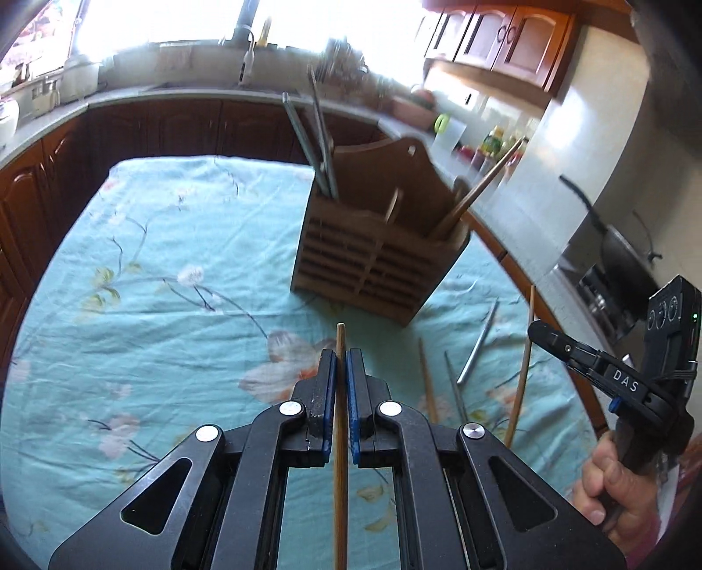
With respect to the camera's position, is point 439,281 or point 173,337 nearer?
point 173,337

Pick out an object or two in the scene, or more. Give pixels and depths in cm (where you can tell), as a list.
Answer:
- wooden chopstick (341, 438)
- floral tablecloth (175, 245): 28.4 cm

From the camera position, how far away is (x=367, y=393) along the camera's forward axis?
0.264 feet

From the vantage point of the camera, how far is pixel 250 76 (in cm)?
112.2

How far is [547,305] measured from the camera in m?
0.42

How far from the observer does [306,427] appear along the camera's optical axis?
6.8 centimetres

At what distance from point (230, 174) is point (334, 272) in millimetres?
314

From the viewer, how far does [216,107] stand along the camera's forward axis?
2.872 ft

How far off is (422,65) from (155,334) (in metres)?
2.18

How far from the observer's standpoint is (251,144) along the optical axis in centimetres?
105.7

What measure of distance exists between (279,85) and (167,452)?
1706 millimetres

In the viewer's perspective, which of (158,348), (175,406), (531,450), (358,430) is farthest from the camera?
(531,450)

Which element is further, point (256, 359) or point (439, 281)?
point (439, 281)

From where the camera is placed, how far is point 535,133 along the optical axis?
65.3 cm

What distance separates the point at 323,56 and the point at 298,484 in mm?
1663

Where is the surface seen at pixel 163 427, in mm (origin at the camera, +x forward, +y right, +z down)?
(156, -134, 107)

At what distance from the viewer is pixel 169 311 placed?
0.739ft

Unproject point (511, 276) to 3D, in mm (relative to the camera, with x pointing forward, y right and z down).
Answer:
(514, 387, -24)
